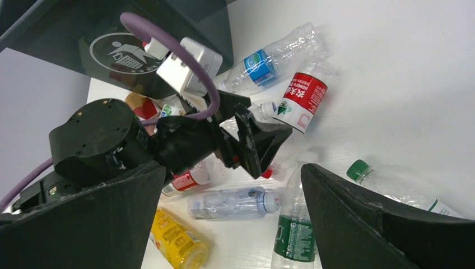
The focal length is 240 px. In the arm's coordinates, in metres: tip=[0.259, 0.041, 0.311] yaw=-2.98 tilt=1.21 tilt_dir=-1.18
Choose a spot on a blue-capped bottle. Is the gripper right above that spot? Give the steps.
Blue-capped bottle: at (273, 64)
Where the gripper would land: (326, 187)
Offset right in the image ≈ -0.068 m
Offset up in the image ≈ 0.228 m
Image right, in the arm's axes = (cos(yaw), sin(yaw)) = (cos(-2.98), sin(-2.98)) = (-0.987, -0.161)
Image up, in the arm's axes = (-sin(yaw), cos(yaw)) = (0.161, -0.987)
Move = offset right × image right + offset up × image up = -0.068 × (-0.987, -0.161) + 0.228 × (0.161, -0.987) = (0.104, -0.214) m
Target = tip + move = (0.259, 0.041) + (0.104, -0.214) = (0.363, -0.173) m
Length of the move = √(0.104² + (-0.214)²) = 0.238 m
Lined up (within 0.02 m)? 0.238 ≥ 0.02, so no
